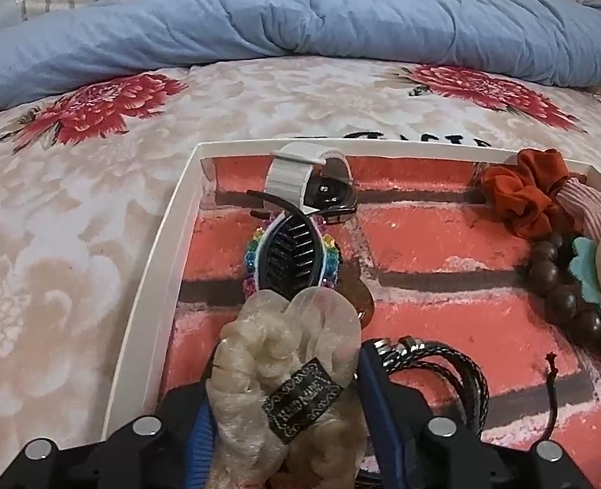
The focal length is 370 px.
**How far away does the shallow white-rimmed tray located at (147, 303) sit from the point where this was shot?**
13.9cm

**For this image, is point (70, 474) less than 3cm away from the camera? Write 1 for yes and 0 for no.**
0

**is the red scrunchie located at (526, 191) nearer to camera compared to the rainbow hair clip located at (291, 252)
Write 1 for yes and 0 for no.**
0

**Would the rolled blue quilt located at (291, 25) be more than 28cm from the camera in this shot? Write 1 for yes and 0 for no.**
1

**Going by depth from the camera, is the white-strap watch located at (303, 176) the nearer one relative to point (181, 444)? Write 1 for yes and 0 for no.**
0

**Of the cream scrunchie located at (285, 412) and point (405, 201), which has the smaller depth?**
The cream scrunchie located at (285, 412)

